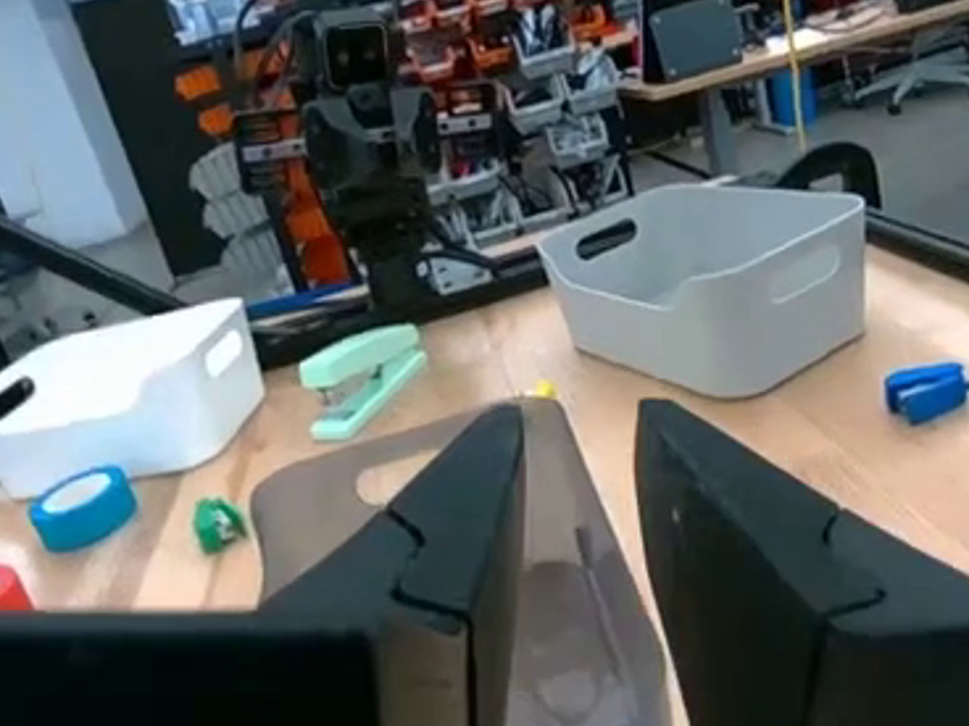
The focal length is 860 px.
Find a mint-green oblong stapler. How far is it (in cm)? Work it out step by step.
Pixel: (364, 366)
Edge pixels: (344, 340), (378, 408)
Apparent size = √((378 − 344)² + (408 − 340)²) = 76 px
Physical size ≈ 5.6 cm
Depth = focal length × physical size / apparent size = 860 × 5.6 / 76 = 63.4 cm
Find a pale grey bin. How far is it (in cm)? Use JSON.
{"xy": [714, 306], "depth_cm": 46.8}
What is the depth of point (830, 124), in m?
4.354
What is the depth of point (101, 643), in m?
0.035
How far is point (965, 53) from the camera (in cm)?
453.6
